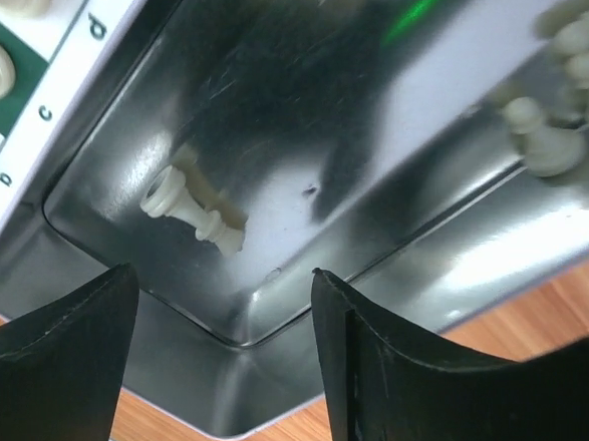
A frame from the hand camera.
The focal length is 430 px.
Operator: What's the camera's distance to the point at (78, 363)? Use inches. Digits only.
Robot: 3.3
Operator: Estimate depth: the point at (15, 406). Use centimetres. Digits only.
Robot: 6.0
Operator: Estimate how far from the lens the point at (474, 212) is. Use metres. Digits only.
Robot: 0.155
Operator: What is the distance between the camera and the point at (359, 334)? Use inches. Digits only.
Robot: 3.5
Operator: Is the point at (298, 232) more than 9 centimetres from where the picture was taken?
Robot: yes
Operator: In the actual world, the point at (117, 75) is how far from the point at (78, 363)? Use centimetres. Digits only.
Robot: 9.5
